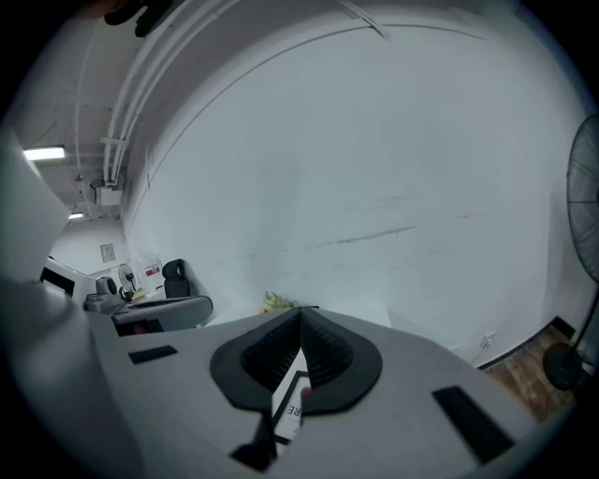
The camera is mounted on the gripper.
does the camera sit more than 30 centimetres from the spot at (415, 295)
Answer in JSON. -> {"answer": true}
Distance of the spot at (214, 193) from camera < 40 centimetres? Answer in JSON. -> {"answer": false}
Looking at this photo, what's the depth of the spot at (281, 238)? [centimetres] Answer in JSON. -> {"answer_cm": 63.9}
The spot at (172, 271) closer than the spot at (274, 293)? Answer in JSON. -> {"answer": false}
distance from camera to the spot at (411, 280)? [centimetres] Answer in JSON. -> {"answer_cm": 46.7}
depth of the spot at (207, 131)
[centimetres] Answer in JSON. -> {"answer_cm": 70.1}
